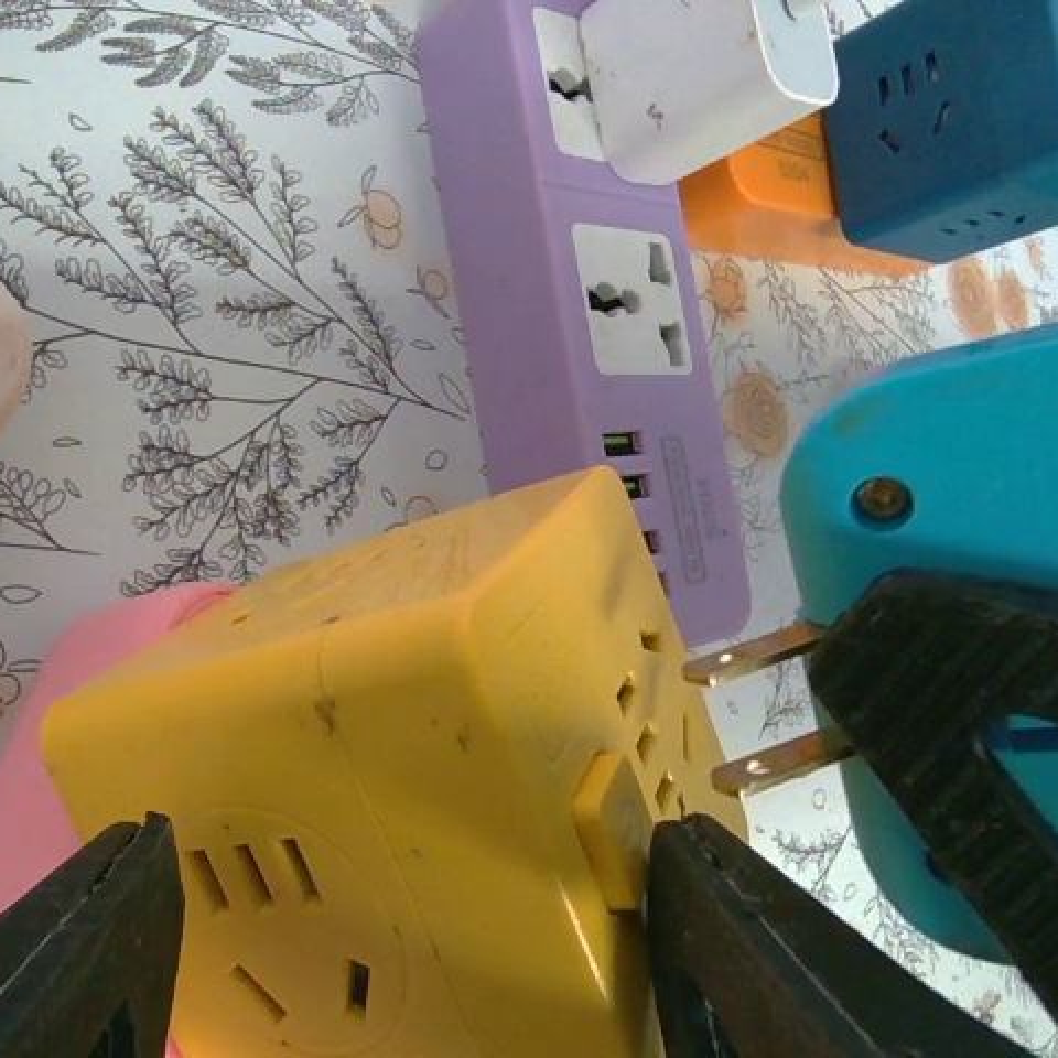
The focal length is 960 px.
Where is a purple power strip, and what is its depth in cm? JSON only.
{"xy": [521, 192], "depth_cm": 20.5}
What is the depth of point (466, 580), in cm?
8.9
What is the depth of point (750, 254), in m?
0.29
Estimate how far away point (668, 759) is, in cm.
11.3
